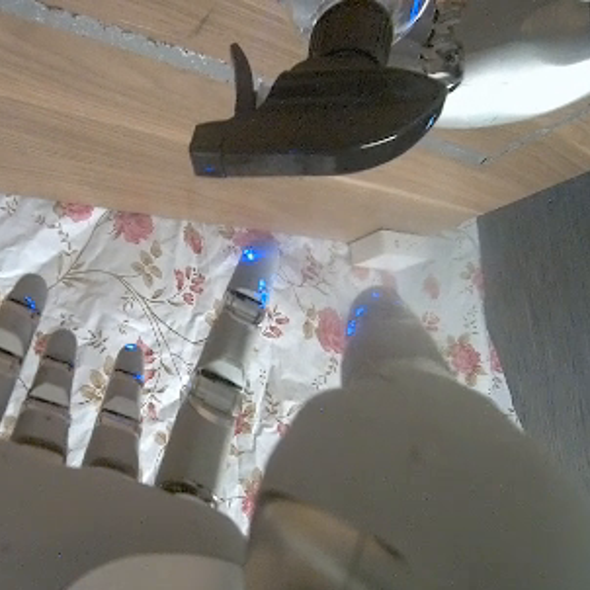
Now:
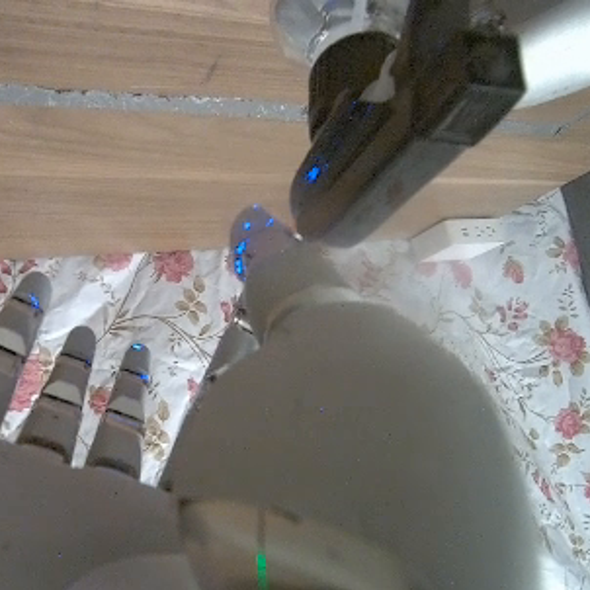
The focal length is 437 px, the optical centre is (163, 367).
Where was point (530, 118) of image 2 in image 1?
[463, 143]
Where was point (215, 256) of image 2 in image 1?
[174, 225]
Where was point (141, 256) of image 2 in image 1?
[102, 212]
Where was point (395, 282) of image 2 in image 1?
[333, 280]
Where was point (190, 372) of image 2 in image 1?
[139, 332]
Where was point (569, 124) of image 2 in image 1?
[493, 157]
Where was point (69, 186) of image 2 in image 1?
[42, 117]
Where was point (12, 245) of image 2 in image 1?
out of view
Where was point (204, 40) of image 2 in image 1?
out of view
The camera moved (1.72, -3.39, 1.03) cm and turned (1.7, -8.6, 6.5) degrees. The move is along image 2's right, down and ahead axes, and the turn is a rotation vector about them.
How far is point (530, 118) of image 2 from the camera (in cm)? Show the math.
Match in image 1: (463, 143)
Lens distortion: small, but non-square pixels can throw off triangulation
Depth by eye ≈ 49.2 cm
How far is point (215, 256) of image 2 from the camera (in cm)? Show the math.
Match in image 1: (174, 225)
Lens distortion: small, but non-square pixels can throw off triangulation
Depth by eye ≈ 65.3 cm
